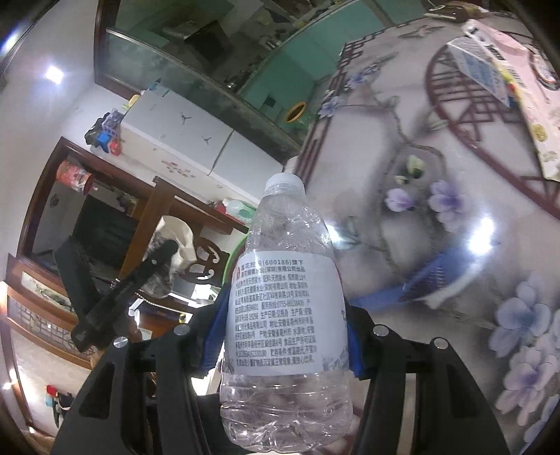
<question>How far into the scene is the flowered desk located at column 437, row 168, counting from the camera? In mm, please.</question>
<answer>164mm.</answer>
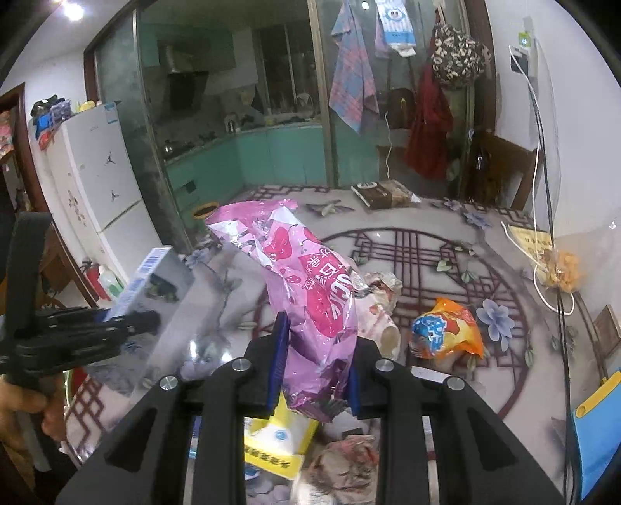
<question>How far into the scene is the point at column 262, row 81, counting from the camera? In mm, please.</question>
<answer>2465mm.</answer>
